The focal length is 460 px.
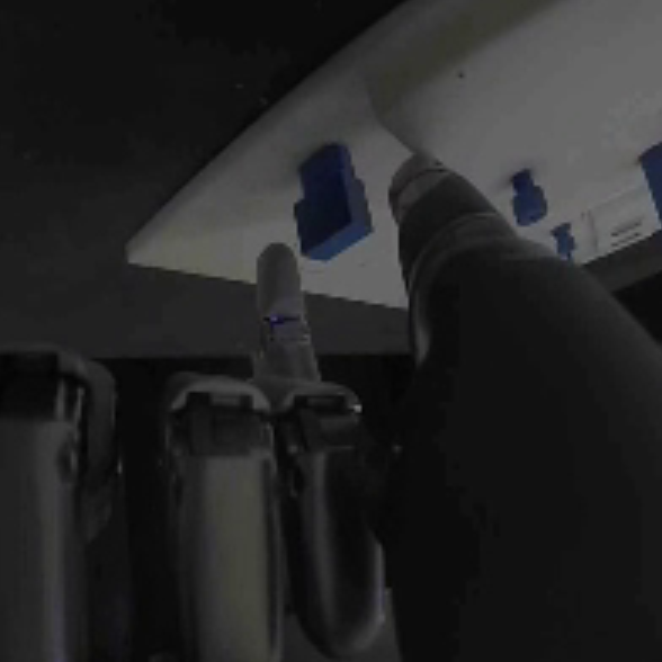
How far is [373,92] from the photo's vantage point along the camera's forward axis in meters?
0.118

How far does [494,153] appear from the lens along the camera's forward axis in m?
0.146

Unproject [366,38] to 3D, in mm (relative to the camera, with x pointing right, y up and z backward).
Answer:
(9, 64, -114)

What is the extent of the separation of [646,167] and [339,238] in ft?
0.466

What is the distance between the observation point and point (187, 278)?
8.74 inches

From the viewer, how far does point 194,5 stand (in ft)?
0.317

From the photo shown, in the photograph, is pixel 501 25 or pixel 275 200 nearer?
pixel 501 25

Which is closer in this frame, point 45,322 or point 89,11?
point 89,11

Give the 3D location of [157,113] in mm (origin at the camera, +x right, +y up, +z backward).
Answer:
(-52, 51, -123)

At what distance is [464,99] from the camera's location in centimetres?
11.8

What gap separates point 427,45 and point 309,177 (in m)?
0.053

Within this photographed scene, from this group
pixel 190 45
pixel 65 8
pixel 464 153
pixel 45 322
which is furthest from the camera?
pixel 45 322

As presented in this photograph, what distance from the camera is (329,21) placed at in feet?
0.362

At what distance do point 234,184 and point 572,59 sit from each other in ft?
0.363

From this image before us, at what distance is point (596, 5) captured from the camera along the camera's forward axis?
91 millimetres

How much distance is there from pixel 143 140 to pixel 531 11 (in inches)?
4.50

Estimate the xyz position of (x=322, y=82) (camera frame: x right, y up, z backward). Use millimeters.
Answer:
(-3, 56, -122)

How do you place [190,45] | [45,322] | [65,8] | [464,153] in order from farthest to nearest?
[45,322]
[464,153]
[190,45]
[65,8]

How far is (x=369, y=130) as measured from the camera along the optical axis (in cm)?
14.0

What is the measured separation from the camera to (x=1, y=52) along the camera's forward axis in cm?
8.7

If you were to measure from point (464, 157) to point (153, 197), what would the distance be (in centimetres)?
11.0

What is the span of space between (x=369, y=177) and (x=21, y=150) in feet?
0.389

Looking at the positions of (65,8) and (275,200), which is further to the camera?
(275,200)
